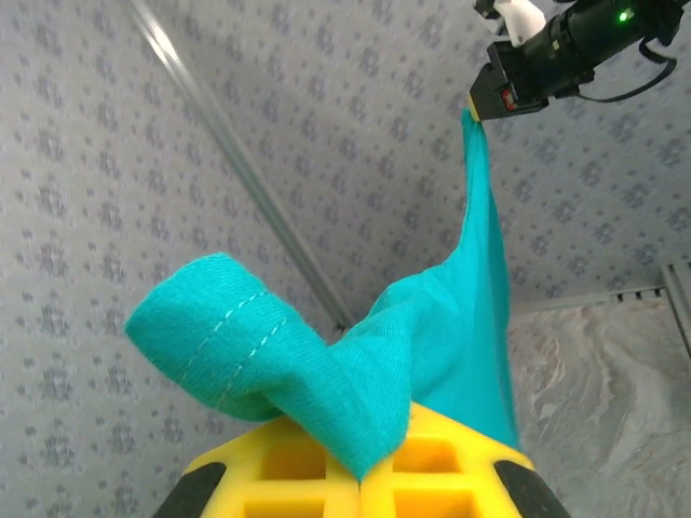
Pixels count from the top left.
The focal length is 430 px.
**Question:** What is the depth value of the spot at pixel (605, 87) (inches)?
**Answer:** 25.2 inches

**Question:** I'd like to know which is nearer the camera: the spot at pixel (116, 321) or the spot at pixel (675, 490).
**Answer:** the spot at pixel (675, 490)

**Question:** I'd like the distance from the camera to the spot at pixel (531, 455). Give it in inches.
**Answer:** 24.7 inches

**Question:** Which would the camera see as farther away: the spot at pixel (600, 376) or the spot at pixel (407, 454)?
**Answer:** the spot at pixel (600, 376)

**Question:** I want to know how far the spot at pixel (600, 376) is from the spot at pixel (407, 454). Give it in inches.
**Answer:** 29.1 inches

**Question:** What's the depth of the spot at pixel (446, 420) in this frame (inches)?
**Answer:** 3.0 inches

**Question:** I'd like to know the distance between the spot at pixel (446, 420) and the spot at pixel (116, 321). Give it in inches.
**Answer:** 27.7 inches

